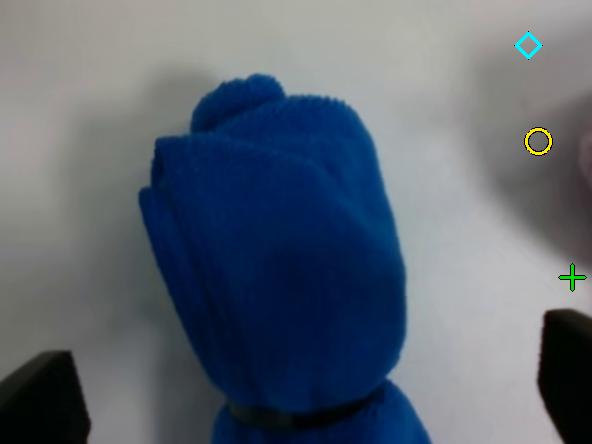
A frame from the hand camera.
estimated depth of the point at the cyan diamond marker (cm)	17.3
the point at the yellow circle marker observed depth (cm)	17.5
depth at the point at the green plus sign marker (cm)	17.9
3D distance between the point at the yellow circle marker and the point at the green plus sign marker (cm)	4.5
